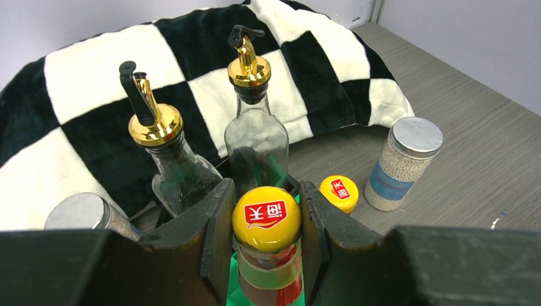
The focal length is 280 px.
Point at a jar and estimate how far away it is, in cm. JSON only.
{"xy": [414, 143], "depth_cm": 31.3}
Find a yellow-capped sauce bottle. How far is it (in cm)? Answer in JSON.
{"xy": [267, 210], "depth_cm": 12.5}
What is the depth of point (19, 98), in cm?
31.7
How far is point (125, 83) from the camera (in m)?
0.151
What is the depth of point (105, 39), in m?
0.376
